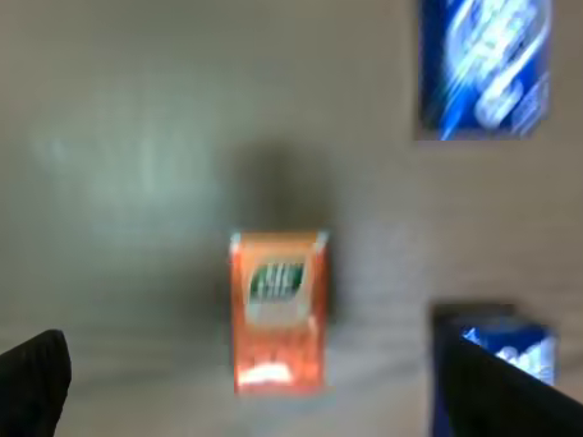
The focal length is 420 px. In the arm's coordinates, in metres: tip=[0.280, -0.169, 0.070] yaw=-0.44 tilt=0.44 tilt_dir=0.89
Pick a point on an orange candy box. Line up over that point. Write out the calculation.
Orange candy box: pixel (279, 312)
Where the gripper would land: (238, 296)
Offset right in the picture ~ 0.015 m
Offset up in the picture ~ -0.006 m
Picture right, in the arm's axes = (cos(yaw), sin(yaw)) = (cos(-0.44), sin(-0.44)) = (0.905, -0.426)
Picture up, in the arm's axes = (-sin(yaw), cos(yaw)) = (0.426, 0.905)
Move = offset right * picture right + offset up * picture up = 0.015 * (0.905, -0.426) + (-0.006) * (0.426, 0.905) = (0.011, -0.012) m
Target = tip + move = (0.280, -0.169) + (0.011, -0.012) = (0.291, -0.181) m
Distance to move = sqrt(0.011**2 + (-0.012)**2) = 0.016 m
Lined up already (within 0.02 m)? 0.016 < 0.02, so yes
